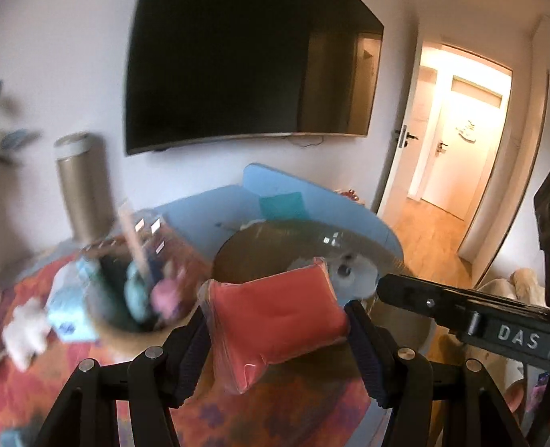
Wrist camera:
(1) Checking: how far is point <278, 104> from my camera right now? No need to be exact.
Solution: 21 inches
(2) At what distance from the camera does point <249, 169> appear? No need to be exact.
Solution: 25 inches
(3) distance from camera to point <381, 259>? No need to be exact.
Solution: 14 inches
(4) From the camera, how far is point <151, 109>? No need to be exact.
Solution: 13 inches
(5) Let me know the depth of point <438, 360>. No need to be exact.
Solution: 39 inches
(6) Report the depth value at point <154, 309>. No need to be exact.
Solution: 6 inches
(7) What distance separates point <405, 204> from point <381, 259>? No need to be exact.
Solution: 124 inches
